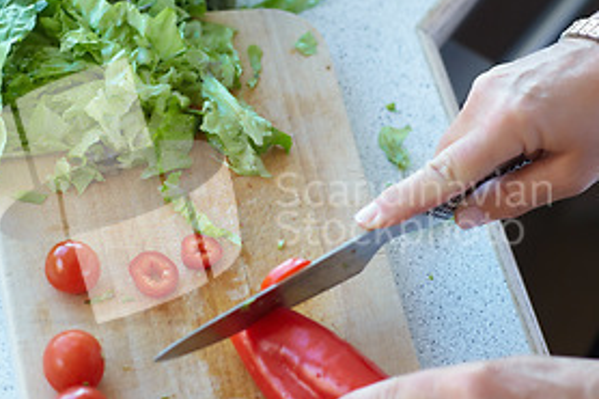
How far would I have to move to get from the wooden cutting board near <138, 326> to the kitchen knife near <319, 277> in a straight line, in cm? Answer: The distance is about 10.4 cm.
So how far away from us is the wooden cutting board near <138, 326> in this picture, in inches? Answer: 35.6 in.
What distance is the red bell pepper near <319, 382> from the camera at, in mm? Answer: Roughly 867 mm from the viewpoint.
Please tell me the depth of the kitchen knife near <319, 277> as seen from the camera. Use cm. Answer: 88.9 cm, roughly.
